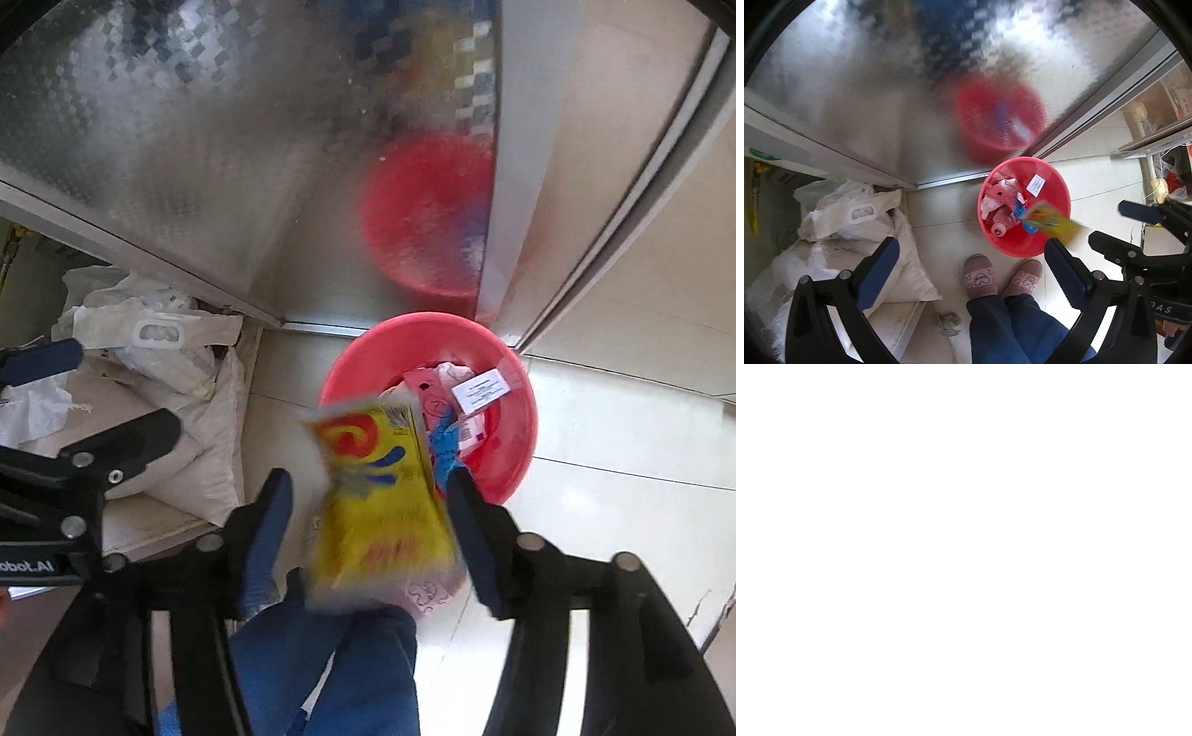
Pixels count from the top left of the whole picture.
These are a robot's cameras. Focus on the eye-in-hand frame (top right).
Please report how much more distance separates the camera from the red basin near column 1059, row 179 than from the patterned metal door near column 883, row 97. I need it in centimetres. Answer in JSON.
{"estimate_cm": 23.2}

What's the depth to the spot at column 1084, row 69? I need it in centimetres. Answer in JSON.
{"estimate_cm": 9.6}

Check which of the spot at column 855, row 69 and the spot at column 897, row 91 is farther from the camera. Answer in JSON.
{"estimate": "spot at column 897, row 91"}

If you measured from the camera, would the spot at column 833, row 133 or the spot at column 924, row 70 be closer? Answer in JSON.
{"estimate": "spot at column 924, row 70"}

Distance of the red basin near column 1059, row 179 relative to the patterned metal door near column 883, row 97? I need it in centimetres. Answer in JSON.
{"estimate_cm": 35.4}

